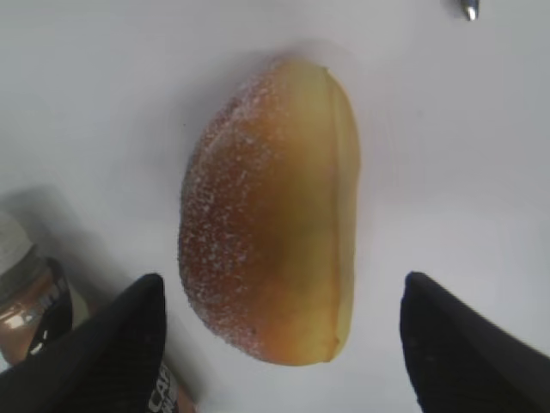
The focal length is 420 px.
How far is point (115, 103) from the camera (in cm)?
17.1
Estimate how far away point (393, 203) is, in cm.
18.6
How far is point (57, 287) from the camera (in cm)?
18.1
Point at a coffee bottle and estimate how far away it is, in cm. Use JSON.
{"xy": [35, 318], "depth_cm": 17.3}
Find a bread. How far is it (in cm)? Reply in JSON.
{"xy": [271, 211], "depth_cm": 12.2}
